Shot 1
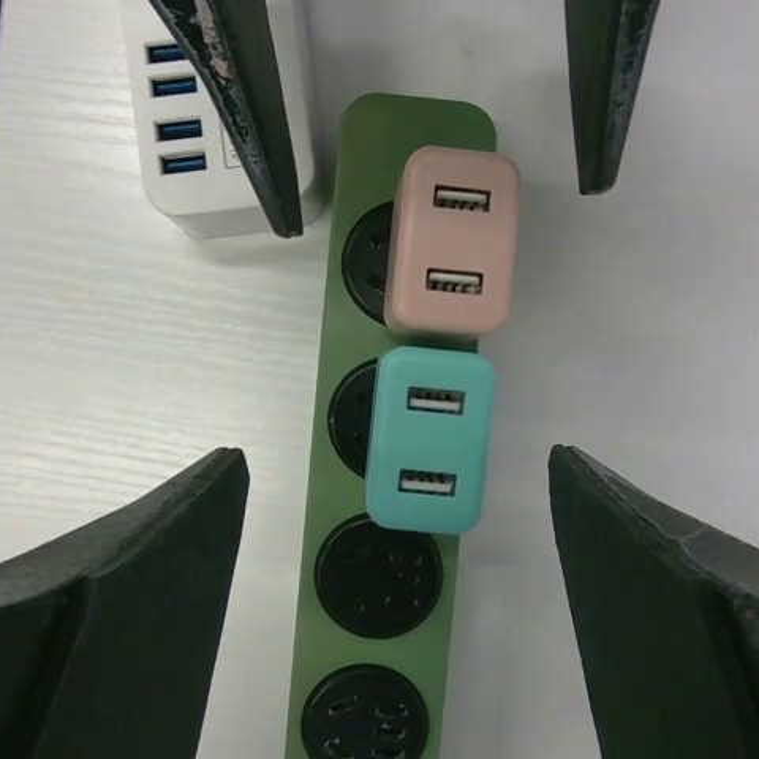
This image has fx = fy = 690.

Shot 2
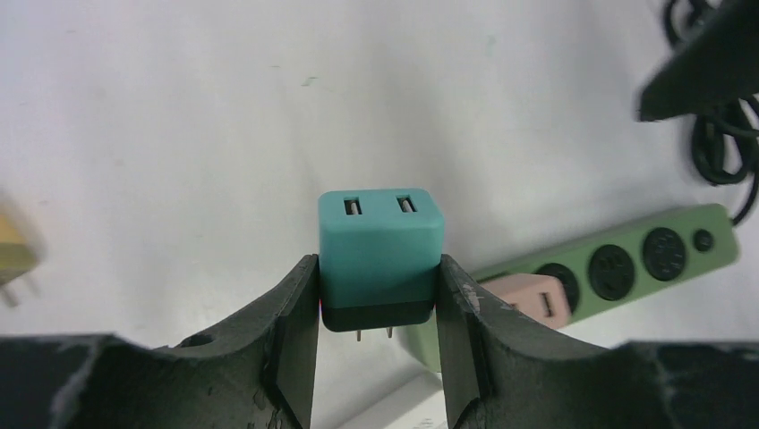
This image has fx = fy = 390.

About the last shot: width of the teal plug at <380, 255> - 39 mm
